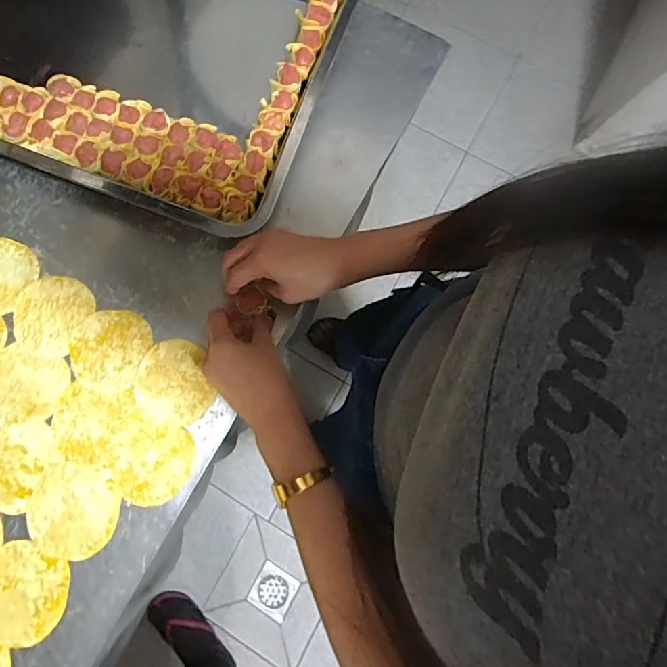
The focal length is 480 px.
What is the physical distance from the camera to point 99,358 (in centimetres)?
46.6

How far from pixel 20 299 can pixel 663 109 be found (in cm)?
155.8

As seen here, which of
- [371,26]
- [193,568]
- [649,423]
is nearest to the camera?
[649,423]

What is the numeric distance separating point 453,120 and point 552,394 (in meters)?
1.471

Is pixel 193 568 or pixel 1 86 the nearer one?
pixel 1 86

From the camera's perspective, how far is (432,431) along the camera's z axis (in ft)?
0.755

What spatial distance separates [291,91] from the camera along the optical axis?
507 mm

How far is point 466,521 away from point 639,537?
52mm

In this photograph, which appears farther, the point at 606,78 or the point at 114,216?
the point at 606,78

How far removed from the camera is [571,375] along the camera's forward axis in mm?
194

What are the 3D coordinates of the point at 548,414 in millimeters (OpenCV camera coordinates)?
(75, 26, 193)

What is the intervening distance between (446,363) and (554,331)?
54 millimetres

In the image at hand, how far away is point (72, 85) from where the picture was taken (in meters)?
0.466

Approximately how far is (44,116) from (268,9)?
0.318 meters

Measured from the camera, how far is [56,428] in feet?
1.497

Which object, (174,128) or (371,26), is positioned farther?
(371,26)

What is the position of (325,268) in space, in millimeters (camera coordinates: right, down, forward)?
(-10, -60, 421)

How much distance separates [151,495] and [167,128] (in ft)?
1.232

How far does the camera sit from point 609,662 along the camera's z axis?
0.163m

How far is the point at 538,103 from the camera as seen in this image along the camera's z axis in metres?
1.544

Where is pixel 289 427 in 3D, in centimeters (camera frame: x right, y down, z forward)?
(-3.9, 7.1, 39.6)

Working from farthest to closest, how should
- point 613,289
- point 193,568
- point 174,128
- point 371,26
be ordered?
point 193,568 → point 371,26 → point 174,128 → point 613,289

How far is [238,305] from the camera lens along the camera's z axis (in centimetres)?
46.3
